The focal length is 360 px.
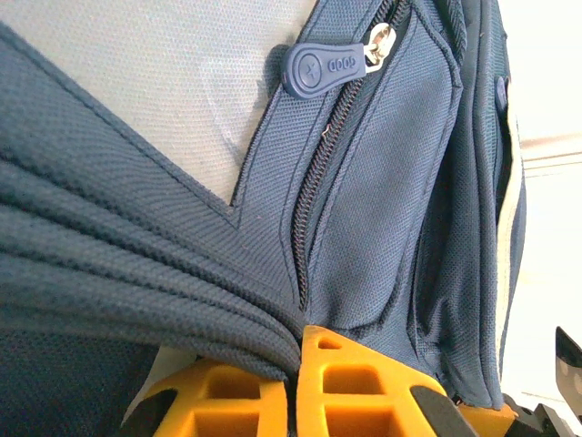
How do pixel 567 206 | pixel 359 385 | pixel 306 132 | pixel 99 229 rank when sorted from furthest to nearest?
pixel 567 206
pixel 306 132
pixel 359 385
pixel 99 229

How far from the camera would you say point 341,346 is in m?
0.079

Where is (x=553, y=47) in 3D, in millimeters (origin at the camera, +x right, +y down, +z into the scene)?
(404, -255, 532)

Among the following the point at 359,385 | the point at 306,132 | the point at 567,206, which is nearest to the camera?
the point at 359,385

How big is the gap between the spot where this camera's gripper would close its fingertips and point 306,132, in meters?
0.062

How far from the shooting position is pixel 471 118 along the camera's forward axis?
16.1 cm

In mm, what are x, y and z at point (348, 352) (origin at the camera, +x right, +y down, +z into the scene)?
(13, 29, 76)

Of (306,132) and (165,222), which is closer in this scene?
(165,222)

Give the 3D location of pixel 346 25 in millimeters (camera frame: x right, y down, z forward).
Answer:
(19, -62, 115)

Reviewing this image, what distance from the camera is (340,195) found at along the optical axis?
4.79 inches

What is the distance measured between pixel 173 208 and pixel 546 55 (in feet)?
2.266

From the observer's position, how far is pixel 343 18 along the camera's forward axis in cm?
11.4

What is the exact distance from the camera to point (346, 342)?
0.080 meters

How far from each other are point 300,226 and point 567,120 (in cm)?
83.4

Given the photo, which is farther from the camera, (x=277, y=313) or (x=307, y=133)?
(x=307, y=133)

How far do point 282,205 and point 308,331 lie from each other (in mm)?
37

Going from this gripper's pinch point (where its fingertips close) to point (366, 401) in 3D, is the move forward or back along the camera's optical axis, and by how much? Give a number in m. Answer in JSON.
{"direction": "back", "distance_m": 0.034}

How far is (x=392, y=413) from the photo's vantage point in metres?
0.058

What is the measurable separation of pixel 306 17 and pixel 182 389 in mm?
104

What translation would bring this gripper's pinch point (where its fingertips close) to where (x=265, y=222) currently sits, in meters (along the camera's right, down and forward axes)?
(-0.007, -0.032, 0.006)

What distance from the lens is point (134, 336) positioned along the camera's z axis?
0.052m

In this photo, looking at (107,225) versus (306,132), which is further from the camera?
(306,132)

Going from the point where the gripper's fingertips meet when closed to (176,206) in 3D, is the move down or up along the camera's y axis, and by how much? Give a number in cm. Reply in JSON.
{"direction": "up", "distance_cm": 3.6}

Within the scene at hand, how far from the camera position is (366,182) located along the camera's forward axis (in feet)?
0.416

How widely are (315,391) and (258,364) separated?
0.037 ft

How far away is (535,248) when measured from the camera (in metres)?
0.741

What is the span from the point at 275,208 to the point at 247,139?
2.1 centimetres
